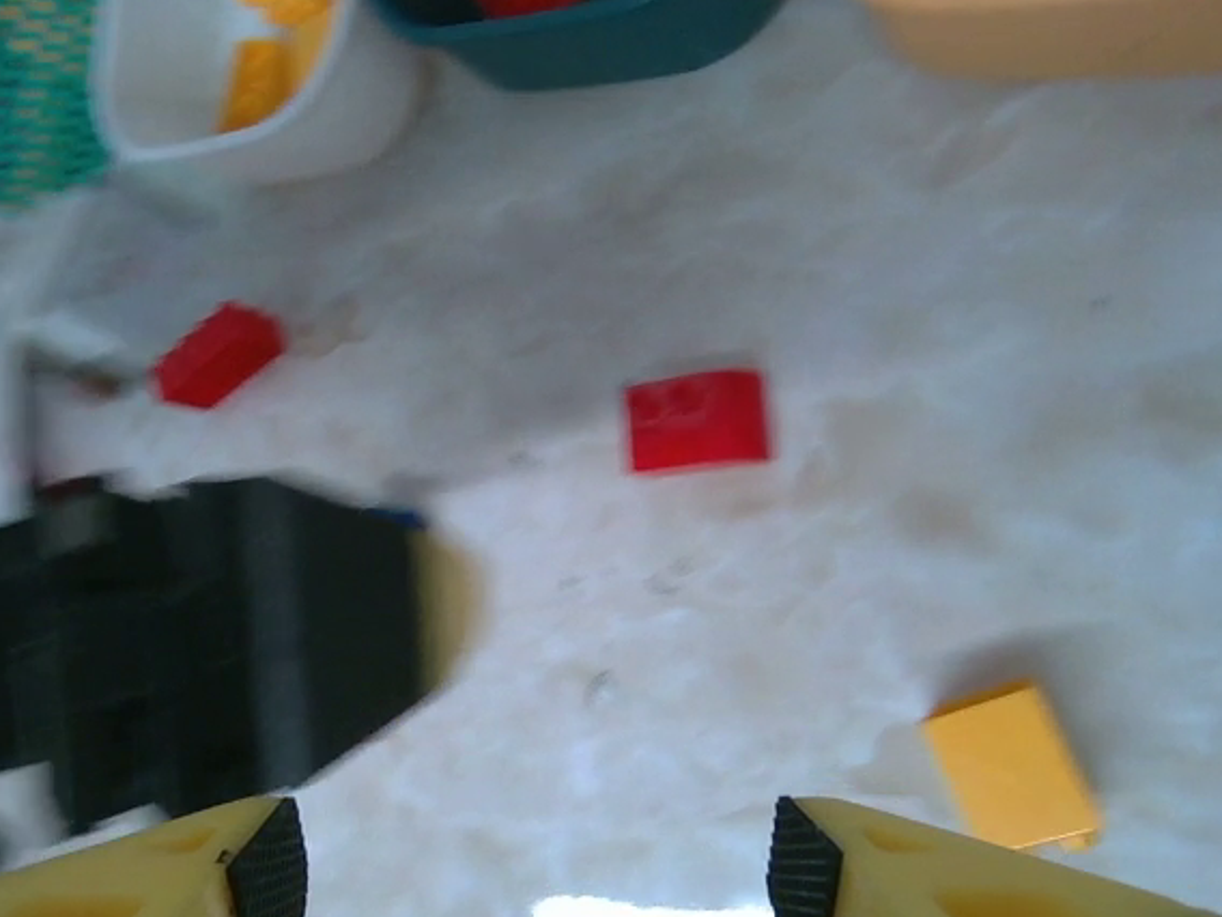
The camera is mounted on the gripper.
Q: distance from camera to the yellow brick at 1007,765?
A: It's about 226 mm away.
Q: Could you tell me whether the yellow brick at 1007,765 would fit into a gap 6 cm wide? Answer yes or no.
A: yes
